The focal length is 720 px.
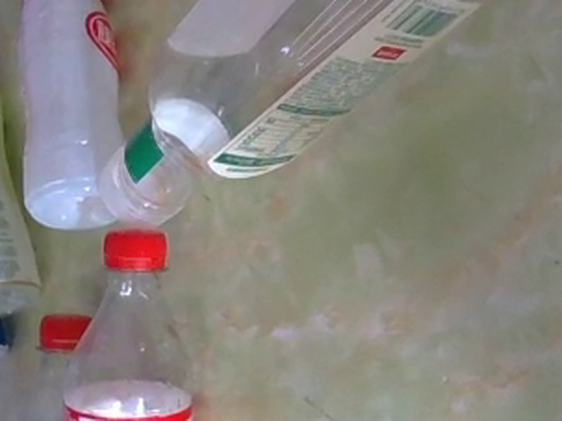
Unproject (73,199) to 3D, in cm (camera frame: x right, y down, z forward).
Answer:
(-10.4, -0.6, 36.2)

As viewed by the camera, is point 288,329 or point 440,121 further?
point 288,329

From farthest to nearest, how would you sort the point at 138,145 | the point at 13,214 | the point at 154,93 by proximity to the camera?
the point at 13,214, the point at 138,145, the point at 154,93

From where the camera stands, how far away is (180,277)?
1.239 feet

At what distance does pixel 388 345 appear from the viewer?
0.927 feet

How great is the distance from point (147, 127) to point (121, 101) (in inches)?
4.51

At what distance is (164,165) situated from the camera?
31.5 cm

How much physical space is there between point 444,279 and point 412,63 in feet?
0.270

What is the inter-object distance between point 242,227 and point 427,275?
105mm

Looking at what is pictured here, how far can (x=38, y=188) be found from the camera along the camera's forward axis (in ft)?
1.189

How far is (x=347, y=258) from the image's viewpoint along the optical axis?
298 mm

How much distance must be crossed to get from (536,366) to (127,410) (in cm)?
18.3

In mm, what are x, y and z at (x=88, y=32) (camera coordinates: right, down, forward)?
(-105, -97, 391)

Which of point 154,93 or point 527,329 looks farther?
point 154,93

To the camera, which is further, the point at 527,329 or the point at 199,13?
the point at 199,13

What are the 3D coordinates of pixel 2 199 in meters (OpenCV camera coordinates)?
(-0.185, -0.007, 0.477)

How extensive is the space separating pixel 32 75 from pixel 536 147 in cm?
26.4

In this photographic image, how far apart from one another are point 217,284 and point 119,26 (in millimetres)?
171

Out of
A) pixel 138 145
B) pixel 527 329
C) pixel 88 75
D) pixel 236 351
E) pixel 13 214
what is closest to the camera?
pixel 527 329

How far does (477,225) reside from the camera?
255 millimetres

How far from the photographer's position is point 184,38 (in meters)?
0.278

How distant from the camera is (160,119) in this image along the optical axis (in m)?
0.291

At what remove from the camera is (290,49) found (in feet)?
0.787
